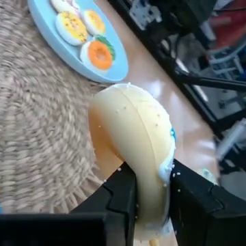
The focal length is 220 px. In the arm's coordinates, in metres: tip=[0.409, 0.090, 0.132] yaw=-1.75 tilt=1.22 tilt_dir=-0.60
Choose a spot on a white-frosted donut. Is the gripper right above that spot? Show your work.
White-frosted donut: pixel (136, 136)
Spot straight below the gripper: (22, 217)
Error right in the picture: about -0.024 m (measured parallel to the ground, though from here the point appears right of the landing spot)
Error up in the picture: about -0.003 m
Picture right, in the arm's axes = (cos(yaw), sin(yaw)) = (cos(-1.75), sin(-1.75)) = (-0.178, -0.984)
Picture up, in the arm's axes = (-sin(yaw), cos(yaw)) = (0.984, -0.178)
Move = error right * picture right + error up * picture up = -0.024 * (-0.178, -0.984) + (-0.003) * (0.984, -0.178) = (0.001, 0.024) m
Goal = tip + move = (0.409, 0.090) + (0.001, 0.024) = (0.410, 0.114) m
Distance to move = sqrt(0.001^2 + 0.024^2) = 0.024 m
Lined up (within 0.02 m)? 0.024 >= 0.02, so no
